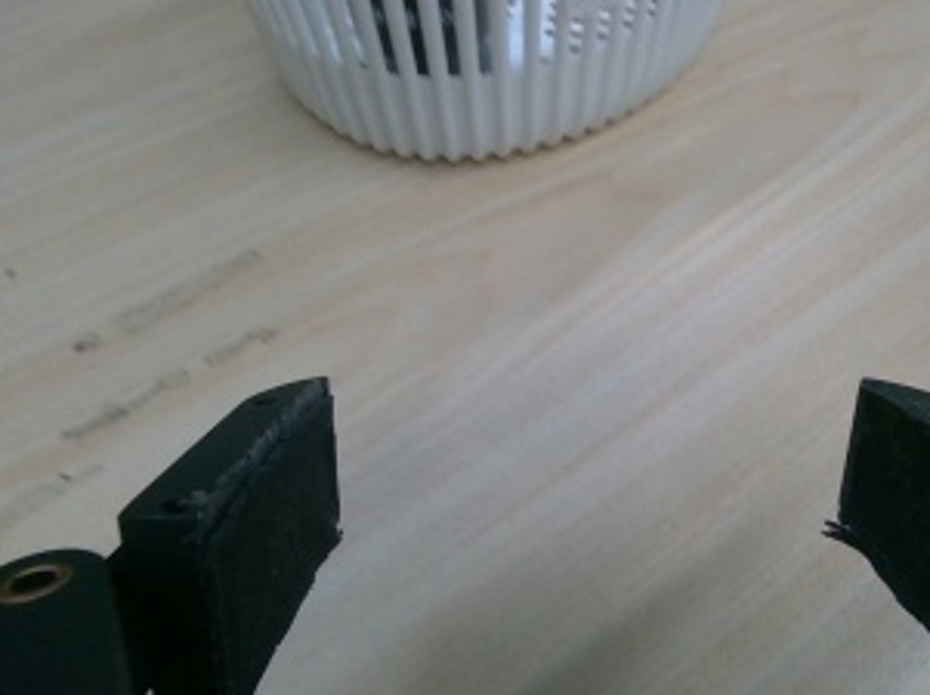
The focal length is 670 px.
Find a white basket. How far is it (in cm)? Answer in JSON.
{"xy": [551, 66], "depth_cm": 16.9}
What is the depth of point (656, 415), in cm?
15.4
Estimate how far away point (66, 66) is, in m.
0.225
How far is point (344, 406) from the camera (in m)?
0.157
